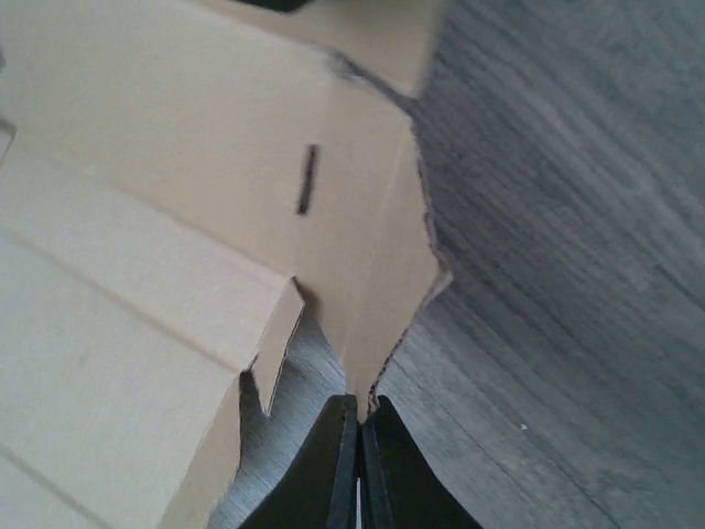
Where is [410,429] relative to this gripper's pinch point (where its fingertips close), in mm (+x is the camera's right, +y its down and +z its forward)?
(28, 46, 114)

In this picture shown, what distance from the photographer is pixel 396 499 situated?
0.06m

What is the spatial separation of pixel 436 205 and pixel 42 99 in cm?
21.4

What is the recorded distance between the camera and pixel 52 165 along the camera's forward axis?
0.23 m

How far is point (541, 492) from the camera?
0.668ft

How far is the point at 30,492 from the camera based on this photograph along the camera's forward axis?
20.5 cm

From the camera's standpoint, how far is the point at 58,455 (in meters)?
0.20

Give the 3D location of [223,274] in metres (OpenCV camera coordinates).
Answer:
(-0.063, 0.005, 0.213)

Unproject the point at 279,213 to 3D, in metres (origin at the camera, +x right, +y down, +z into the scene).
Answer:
(-0.036, -0.026, 0.217)

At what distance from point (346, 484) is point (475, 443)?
0.17 m

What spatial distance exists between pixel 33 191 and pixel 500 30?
10.07 inches

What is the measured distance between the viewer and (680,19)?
0.21 metres

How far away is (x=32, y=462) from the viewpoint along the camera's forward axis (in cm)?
20.4

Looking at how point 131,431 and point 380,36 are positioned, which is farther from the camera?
point 380,36

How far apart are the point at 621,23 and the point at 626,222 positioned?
10.2cm

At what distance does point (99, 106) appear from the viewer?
0.23 meters

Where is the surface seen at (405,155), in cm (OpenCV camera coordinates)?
(2.8, -5.5, 21.9)

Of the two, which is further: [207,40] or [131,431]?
[207,40]

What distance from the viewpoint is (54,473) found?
20.3cm

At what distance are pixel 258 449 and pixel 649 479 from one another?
18.8 cm

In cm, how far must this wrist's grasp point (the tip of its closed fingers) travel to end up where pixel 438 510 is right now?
4.5

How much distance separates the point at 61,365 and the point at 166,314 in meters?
0.06

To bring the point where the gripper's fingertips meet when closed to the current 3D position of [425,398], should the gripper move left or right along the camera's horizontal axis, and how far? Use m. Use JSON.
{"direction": "right", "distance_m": 0.035}

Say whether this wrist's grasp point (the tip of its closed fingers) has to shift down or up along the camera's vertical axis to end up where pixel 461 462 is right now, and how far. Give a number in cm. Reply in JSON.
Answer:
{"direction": "down", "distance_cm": 6.1}
